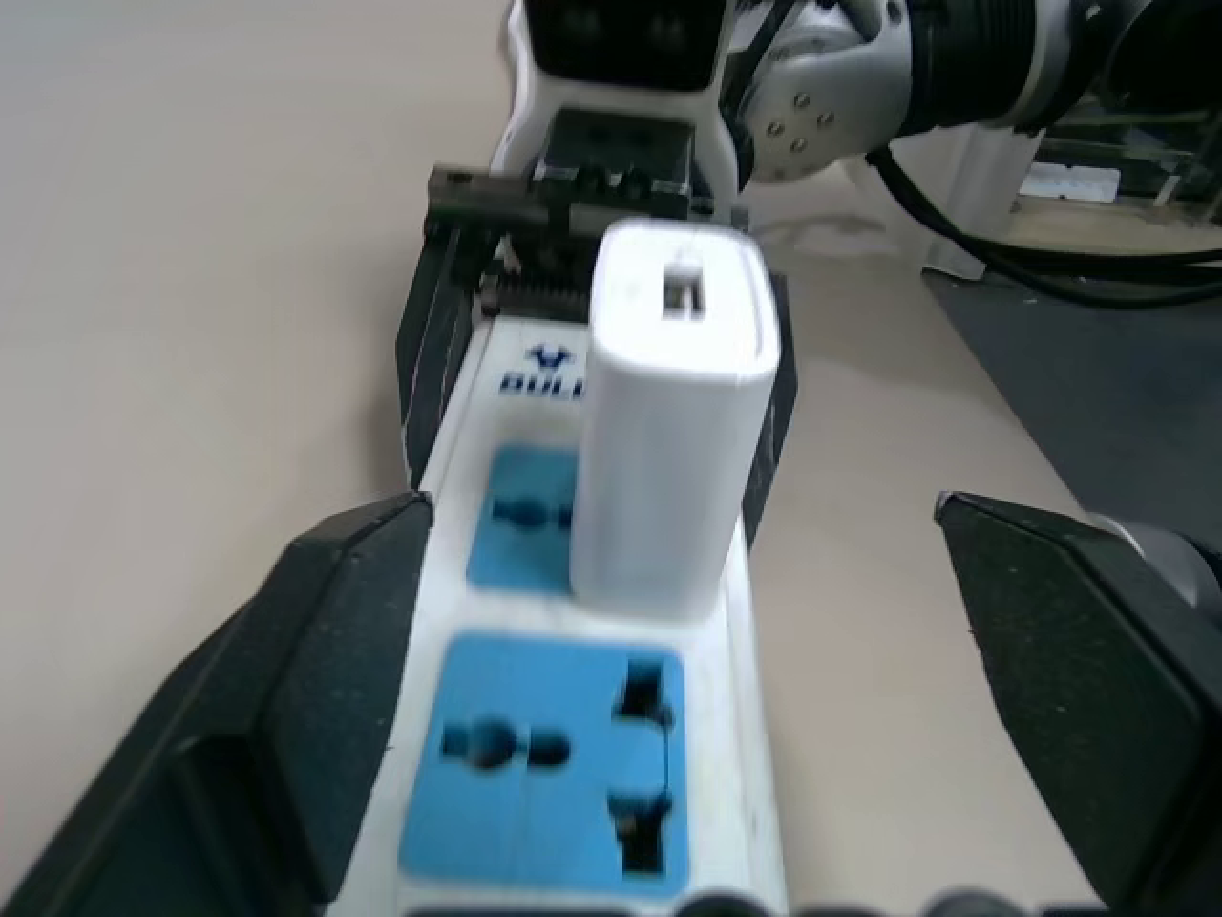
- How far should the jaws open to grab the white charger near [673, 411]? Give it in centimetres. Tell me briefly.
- My estimate is 2.3cm.
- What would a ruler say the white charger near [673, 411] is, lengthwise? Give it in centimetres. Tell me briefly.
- 5.9cm, roughly.
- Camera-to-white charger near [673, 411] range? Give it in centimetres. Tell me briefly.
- It's roughly 9.4cm from the lens.
